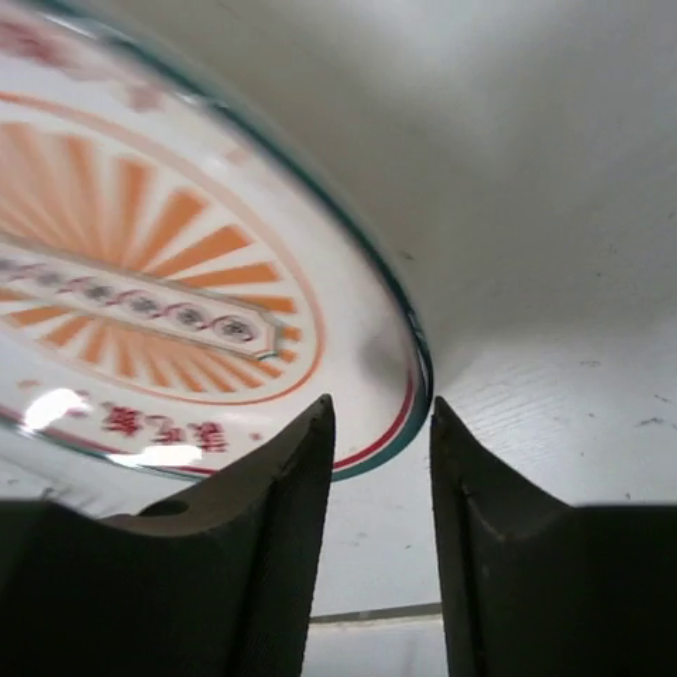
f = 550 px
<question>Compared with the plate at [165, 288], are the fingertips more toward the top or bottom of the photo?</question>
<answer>The fingertips are closer to the bottom edge than the plate at [165, 288].</answer>
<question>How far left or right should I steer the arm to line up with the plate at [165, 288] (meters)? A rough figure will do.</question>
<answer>Close to 0.07 meters to the left.</answer>
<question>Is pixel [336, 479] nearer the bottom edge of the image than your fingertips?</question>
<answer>Yes.</answer>
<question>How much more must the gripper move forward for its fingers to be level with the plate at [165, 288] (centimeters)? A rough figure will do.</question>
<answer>4 centimeters from the fingertips.</answer>
